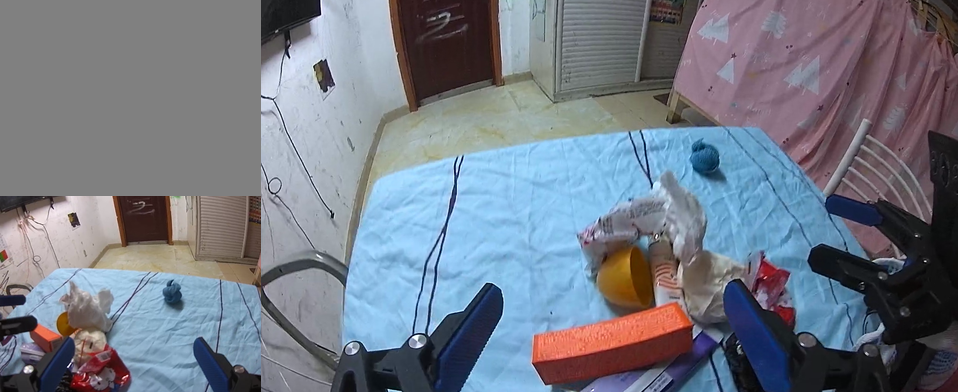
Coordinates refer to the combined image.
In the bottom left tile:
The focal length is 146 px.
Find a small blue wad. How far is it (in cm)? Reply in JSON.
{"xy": [172, 293], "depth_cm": 23.5}
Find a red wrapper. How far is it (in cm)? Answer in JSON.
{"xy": [99, 379], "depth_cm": 13.2}
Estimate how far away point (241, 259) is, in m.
1.627
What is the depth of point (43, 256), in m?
1.124
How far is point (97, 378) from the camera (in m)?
0.133
